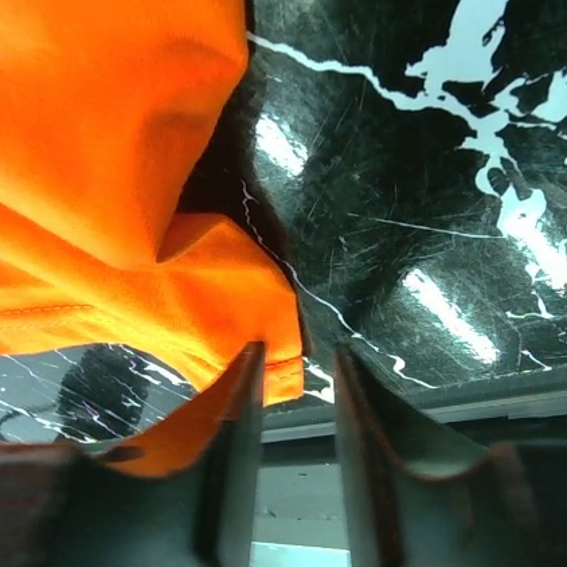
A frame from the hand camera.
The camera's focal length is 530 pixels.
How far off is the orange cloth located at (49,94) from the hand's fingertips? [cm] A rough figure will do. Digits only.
9
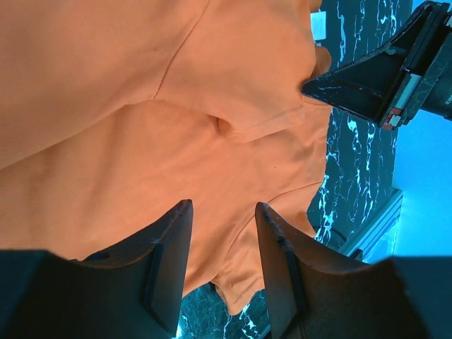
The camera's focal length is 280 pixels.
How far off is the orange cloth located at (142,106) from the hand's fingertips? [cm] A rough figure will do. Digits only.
10
